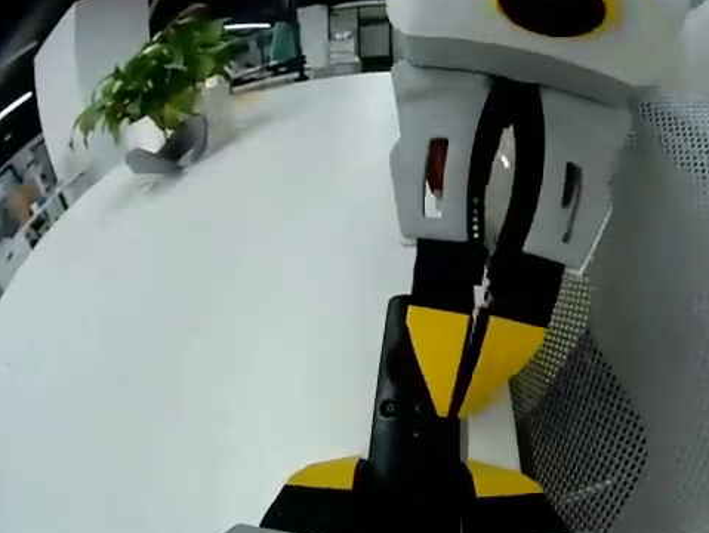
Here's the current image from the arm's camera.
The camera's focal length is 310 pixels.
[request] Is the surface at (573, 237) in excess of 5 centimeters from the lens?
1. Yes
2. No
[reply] 1
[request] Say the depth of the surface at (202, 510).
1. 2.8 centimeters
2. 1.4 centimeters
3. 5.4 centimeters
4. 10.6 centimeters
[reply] 4
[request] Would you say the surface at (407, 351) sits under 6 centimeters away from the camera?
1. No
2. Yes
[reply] 1
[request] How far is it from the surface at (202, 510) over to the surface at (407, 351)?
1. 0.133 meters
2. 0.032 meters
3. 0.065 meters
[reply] 1
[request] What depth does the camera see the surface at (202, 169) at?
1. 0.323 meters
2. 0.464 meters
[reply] 2
